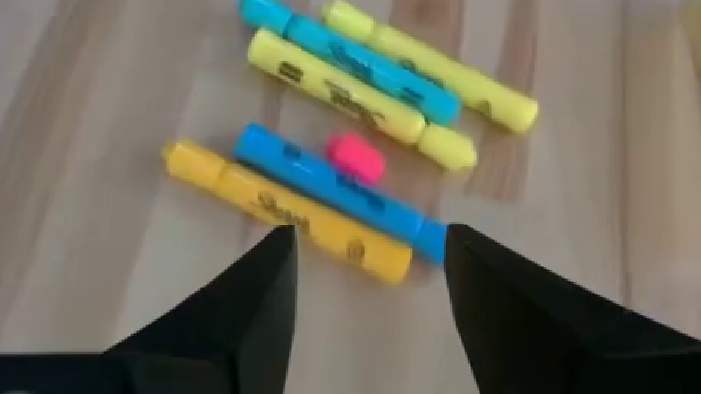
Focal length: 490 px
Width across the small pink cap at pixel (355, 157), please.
0.019 metres
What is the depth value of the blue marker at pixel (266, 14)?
0.244 metres
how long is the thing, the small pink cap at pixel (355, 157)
0.030 metres
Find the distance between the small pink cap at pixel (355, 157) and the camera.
0.229 metres
